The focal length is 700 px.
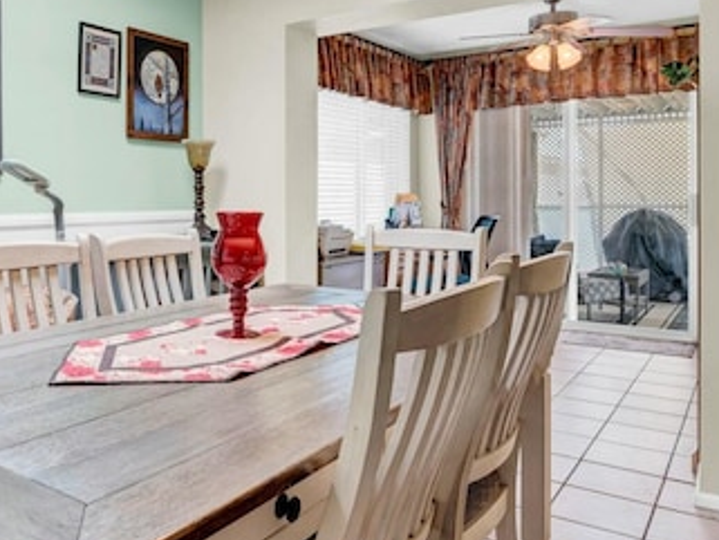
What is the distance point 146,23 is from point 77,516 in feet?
10.5

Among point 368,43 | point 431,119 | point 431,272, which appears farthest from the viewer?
point 431,119

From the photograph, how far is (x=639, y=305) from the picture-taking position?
6068mm

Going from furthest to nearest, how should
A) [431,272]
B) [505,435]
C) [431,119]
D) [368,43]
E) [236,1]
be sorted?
1. [431,119]
2. [368,43]
3. [236,1]
4. [431,272]
5. [505,435]

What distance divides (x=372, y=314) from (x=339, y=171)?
16.1 feet

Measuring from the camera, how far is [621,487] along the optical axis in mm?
2886

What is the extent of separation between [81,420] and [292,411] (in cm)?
34

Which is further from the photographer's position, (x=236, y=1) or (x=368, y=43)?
(x=368, y=43)

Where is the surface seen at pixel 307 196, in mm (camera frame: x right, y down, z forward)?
(-297, -408, 3833)

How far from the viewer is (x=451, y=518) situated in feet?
4.50

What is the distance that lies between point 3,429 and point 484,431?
888 mm

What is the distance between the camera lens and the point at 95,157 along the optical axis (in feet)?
10.5

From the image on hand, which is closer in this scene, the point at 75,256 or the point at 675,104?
the point at 75,256

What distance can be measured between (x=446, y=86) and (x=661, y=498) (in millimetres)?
4368

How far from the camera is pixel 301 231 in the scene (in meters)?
3.80

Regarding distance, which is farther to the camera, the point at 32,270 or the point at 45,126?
the point at 45,126

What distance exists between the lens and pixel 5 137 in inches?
109

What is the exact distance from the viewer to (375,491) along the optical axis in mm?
949

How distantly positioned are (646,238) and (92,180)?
4.42m

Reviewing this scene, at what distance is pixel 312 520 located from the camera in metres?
1.06

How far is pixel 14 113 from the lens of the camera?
280 centimetres

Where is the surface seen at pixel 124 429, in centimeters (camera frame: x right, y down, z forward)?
(-36, 24, 103)

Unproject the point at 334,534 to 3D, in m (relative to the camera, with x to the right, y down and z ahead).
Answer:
(-0.04, 0.33, 0.90)
